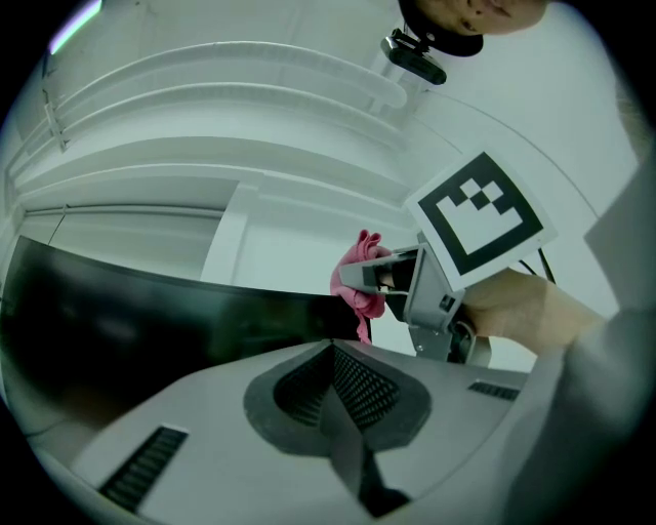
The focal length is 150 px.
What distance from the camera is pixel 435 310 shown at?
9.0 cm

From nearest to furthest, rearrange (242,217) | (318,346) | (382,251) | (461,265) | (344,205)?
(461,265) → (318,346) → (382,251) → (242,217) → (344,205)

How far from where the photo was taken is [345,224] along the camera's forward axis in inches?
28.98

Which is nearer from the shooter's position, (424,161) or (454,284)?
(454,284)

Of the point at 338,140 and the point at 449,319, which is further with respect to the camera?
the point at 338,140

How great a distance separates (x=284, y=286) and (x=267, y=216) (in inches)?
11.76

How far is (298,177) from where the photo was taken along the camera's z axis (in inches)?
30.20

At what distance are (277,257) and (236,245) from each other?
14.4 centimetres

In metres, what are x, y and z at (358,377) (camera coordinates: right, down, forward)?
(0.017, 0.067, 0.077)

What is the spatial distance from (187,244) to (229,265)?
0.406 metres

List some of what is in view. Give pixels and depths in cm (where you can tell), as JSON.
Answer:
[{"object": "cloth", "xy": [363, 251], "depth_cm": 18.8}, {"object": "monitor", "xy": [134, 323]}]

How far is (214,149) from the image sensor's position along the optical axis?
58.6 centimetres

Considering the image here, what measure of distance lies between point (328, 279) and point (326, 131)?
3.227 feet

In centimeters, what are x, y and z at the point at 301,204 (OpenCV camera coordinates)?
(-12.3, -26.6, 68.8)

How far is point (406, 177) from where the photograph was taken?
38.56 inches

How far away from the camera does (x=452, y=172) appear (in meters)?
0.077

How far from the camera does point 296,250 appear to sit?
574mm

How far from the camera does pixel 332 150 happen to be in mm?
781
